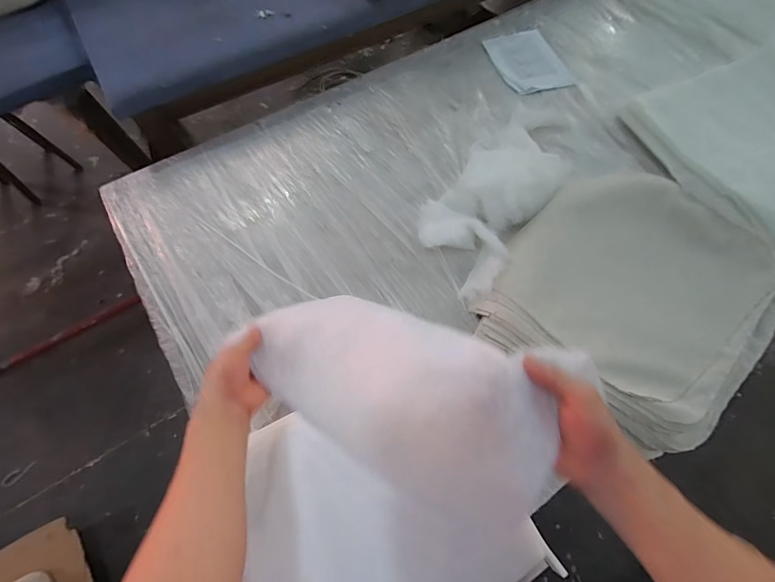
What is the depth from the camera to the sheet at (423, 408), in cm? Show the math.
Opposite edges: (260, 346), (556, 462)
True size across the line of sight: about 38.6 cm
Apparent size = sqrt((556 - 260)^2 + (462 - 346)^2) = 318 px
Focal length: about 360 px
Depth = focal length * true size / apparent size = 360 * 38.6 / 318 = 43.7 cm
